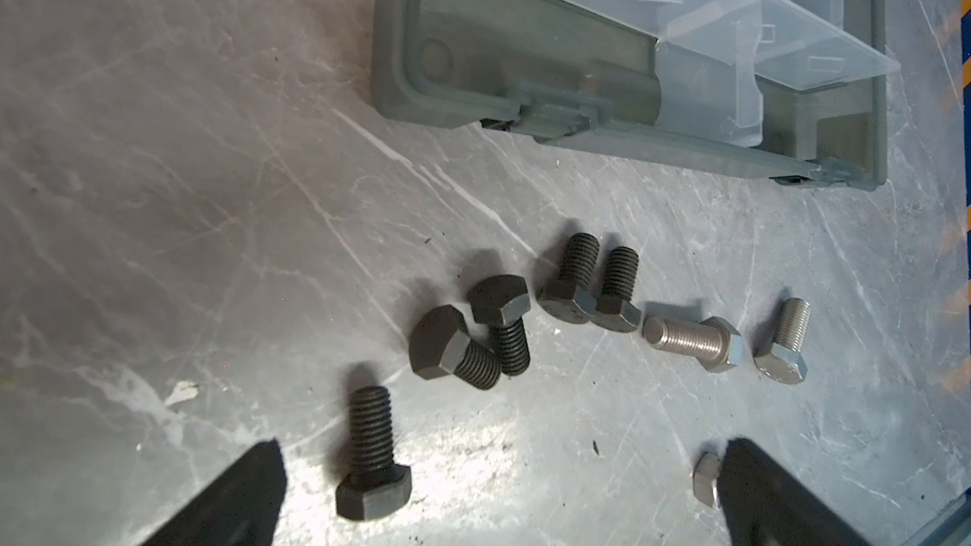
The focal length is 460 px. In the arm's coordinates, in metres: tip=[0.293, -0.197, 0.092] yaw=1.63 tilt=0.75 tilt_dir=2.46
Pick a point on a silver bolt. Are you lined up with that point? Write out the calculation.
Silver bolt: pixel (780, 360)
Going straight down, the gripper lands at: (379, 373)
Offset right in the picture: about 0.231 m
Offset up in the picture: about -0.024 m (as if seen from straight overhead; perspective puts the point's pixel above the landing spot)
Picture right, in the arm's axes = (cos(yaw), sin(yaw)) = (cos(1.63), sin(1.63)) = (-0.059, 0.998)
Picture up, in the arm's axes = (-sin(yaw), cos(yaw)) = (-0.998, -0.059)
Move = offset right * picture right + offset up * picture up = 0.231 * (-0.059, 0.998) + (-0.024) * (-0.998, -0.059) = (0.010, 0.232) m
New position = tip + move = (0.293, -0.197) + (0.010, 0.232) = (0.303, 0.035) m
Distance to move = sqrt(0.010^2 + 0.232^2) = 0.232 m
Lined up (within 0.02 m)? 0.232 >= 0.02, so no
